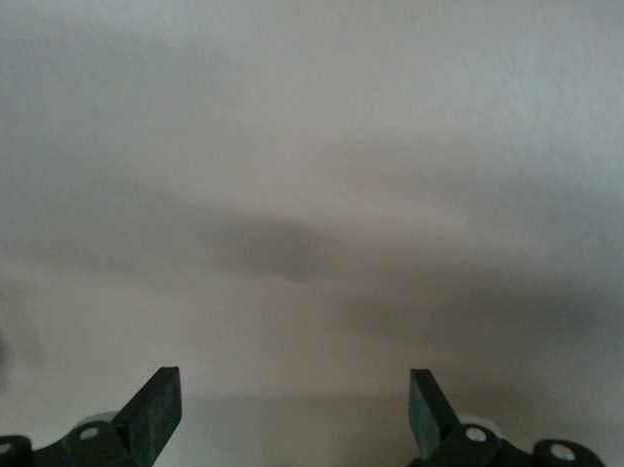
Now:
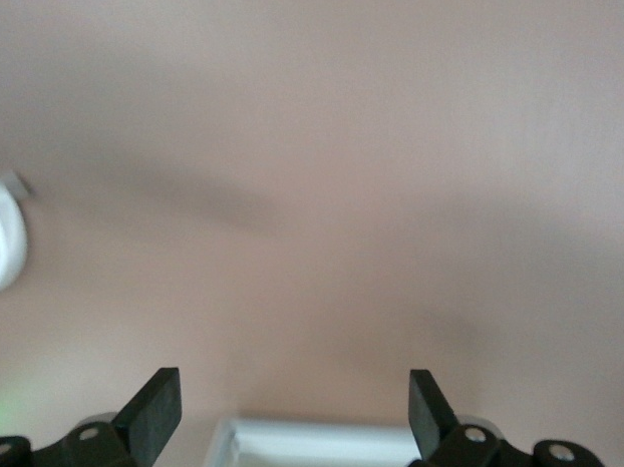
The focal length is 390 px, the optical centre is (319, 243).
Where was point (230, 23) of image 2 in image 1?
[218, 16]
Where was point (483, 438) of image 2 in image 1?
on the gripper
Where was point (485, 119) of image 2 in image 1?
[617, 122]
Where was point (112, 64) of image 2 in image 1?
[53, 97]
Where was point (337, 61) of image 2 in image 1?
[387, 57]
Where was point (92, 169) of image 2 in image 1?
[52, 244]
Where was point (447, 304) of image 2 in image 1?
[553, 372]
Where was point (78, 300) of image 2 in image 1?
[63, 402]
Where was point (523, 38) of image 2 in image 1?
out of view
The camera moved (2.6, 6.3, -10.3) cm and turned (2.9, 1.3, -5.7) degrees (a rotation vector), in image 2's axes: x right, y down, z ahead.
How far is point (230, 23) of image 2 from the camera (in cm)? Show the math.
Match in image 1: (218, 16)
Lens distortion: small
With the camera's turn undone = (218, 16) rotated by (-2.9, -1.3, 5.7) degrees = (233, 32)
Shift in y = 32 − 23 = 9 px, too small to triangulate
Estimated depth ≈ 30.8 cm
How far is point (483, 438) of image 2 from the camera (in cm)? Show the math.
Match in image 1: it moves with the camera, so can't triangulate
Estimated depth ≈ 10.2 cm
